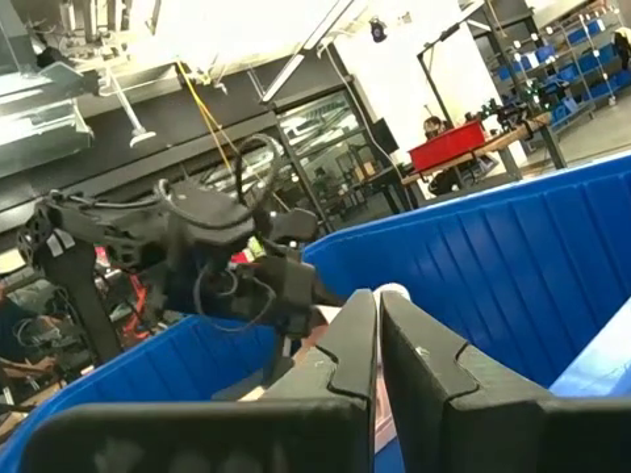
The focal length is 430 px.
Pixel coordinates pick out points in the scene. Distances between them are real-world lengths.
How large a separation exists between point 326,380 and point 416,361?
19 mm

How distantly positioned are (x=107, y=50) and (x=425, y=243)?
12.055ft

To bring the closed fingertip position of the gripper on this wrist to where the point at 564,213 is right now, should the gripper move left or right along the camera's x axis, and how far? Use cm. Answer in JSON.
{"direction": "right", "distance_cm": 16.7}

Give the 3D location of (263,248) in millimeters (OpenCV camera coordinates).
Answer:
(-49, 12, 414)

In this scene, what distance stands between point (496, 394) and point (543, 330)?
353mm

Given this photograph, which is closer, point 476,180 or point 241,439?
point 241,439

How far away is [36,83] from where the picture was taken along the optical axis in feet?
9.901

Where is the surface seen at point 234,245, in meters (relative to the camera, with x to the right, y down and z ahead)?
(-0.067, 0.007, 0.363)

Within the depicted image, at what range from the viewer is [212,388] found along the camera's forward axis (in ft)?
1.877

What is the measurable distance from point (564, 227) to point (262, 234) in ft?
0.843

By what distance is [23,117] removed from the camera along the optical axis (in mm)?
3402

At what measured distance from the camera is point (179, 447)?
36 mm

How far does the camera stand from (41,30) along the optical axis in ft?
9.677

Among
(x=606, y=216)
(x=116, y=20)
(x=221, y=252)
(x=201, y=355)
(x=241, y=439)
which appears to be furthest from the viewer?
(x=116, y=20)

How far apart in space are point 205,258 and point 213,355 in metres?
0.256

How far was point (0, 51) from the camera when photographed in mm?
2416

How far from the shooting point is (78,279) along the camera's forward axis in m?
0.601

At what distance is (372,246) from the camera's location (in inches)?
22.14

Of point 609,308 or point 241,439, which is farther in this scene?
point 609,308

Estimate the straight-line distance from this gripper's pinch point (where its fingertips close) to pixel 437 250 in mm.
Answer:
355

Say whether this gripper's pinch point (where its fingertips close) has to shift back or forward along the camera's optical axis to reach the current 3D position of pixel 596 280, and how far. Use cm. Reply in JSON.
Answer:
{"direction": "forward", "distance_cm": 19.4}

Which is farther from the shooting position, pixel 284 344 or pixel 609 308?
pixel 284 344

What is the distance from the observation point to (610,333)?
111 millimetres

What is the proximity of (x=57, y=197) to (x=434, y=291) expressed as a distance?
0.456m

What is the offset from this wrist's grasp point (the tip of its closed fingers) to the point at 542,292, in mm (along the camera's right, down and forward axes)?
(172, 29, 238)

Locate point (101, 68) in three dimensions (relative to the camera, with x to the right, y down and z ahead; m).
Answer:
(-1.675, -1.320, 3.454)

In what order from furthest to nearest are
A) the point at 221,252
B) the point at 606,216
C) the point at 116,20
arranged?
the point at 116,20, the point at 221,252, the point at 606,216
